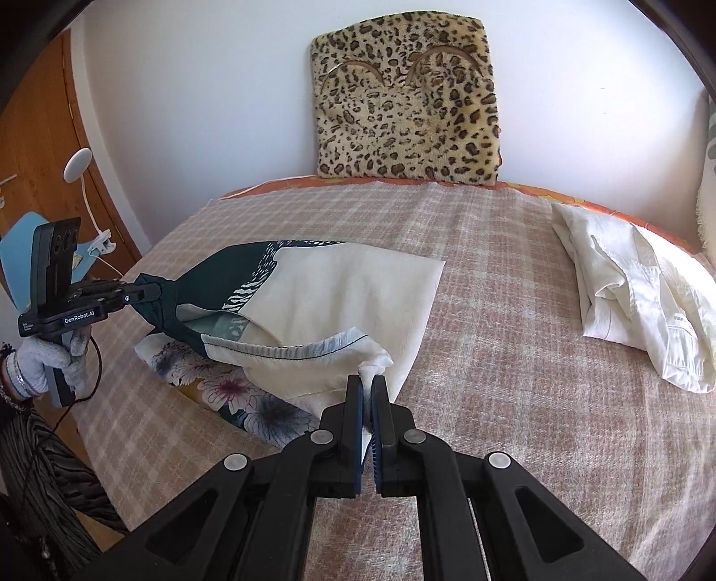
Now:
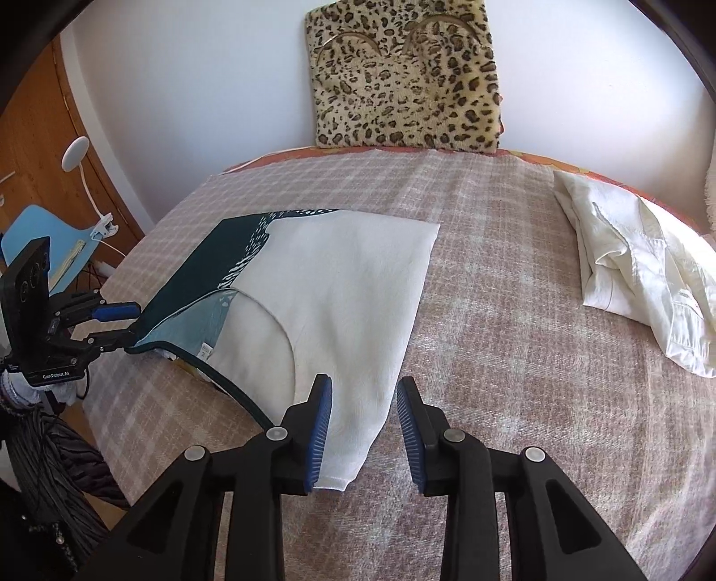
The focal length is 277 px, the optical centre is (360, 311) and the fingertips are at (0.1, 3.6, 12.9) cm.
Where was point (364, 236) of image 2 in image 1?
[370, 269]
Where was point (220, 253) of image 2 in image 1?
[224, 279]
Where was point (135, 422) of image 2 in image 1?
[136, 449]
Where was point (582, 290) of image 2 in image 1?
[582, 321]
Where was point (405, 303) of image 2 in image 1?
[415, 339]
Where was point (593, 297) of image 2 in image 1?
[593, 328]
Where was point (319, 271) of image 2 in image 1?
[326, 303]
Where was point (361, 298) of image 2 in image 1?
[368, 332]
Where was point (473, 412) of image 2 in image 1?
[483, 444]
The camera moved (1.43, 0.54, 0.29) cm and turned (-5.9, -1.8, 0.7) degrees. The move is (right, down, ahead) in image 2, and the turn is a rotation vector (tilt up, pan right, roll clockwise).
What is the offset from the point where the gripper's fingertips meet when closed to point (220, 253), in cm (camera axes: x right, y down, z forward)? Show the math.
Same point in image 1: (224, 279)
Lens distortion: too large to triangulate
Depth by eye ≈ 27.9 cm
Right of the camera ≈ -15.7 cm
Down from the camera ≈ -6.6 cm
From the fingertips = (right, down, depth) - fingertips = (-15.7, -6.6, 27.9) - (0.1, 3.6, 12.9) = (-15.8, -10.2, 15.0) cm
Between the fingers? no
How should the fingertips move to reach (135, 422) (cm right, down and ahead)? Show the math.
Same point in image 1: (136, 449)
Lens distortion: large, but it mostly cancels out here
With the camera's turn undone = (136, 449) rotated by (5.9, 1.8, -0.7) degrees = (161, 415)
Parallax in x = 161 - 135 = 26 px
Pixels from centre = 161 - 360 = -199 px
Depth = (focal length × move right - pixels from centre × move ahead) / parallax = (277 × 1.43 - (-199) × 0.29) / 26 = (396.11 - (-57.71)) / 26 = 453.82 / 26 = 17.5 cm
Right of the camera ≈ -20.5 cm
Down from the camera ≈ 10.2 cm
From the fingertips = (right, down, depth) - fingertips = (-20.5, 10.2, 17.5) - (0.1, 3.6, 12.9) = (-20.6, 6.6, 4.6) cm
Between the fingers? no
